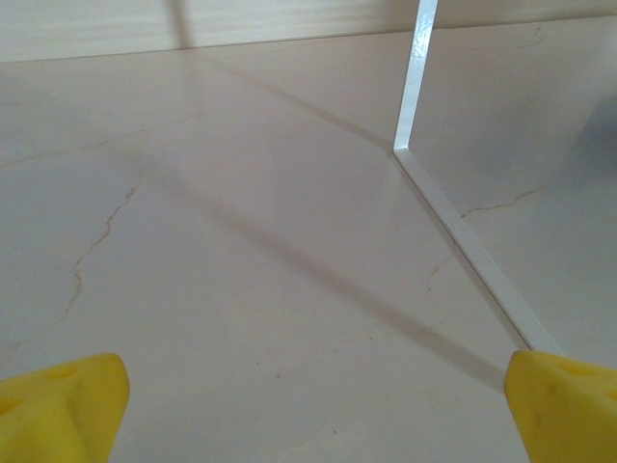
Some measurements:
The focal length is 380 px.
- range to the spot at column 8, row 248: 21.2 centimeters
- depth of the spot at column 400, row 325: 18.3 centimeters
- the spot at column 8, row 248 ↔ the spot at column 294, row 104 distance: 22.6 centimeters
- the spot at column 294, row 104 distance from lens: 32.3 centimeters
